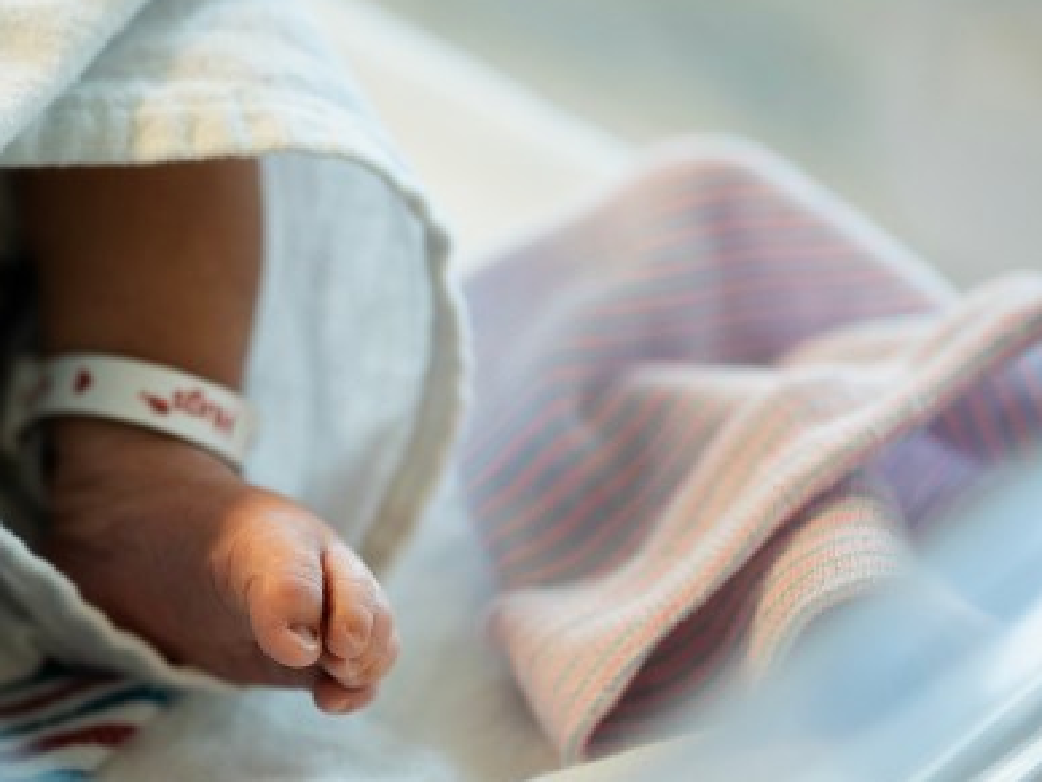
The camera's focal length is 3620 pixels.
I want to know how far the hospital id bracelet is from the camera.
Answer:
About 583 millimeters.
Check the length of the hospital id bracelet.
Answer:
39 millimeters end to end.
How far is the hospital id bracelet @ (132,401) from the folded cloth @ (739,425)?
Answer:
Approximately 101 millimeters.
the depth at the folded cloth @ (739,425)?
Answer:
It's roughly 599 millimeters from the lens.
